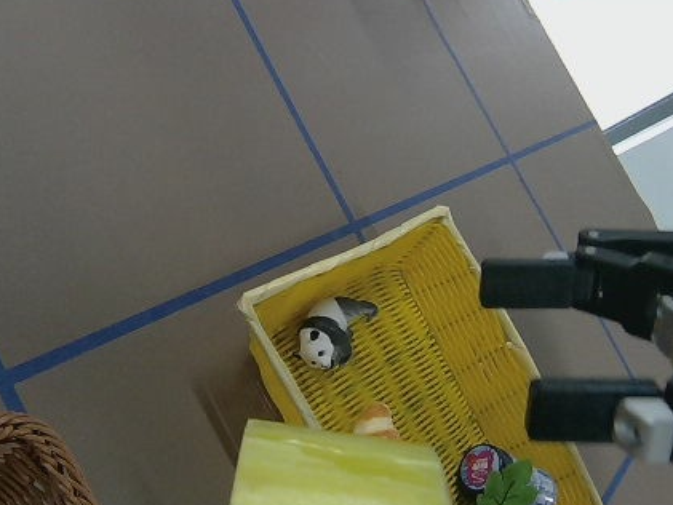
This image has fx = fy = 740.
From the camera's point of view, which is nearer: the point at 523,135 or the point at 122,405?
the point at 122,405
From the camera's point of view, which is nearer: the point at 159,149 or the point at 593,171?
the point at 159,149
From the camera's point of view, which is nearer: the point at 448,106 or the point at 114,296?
the point at 114,296
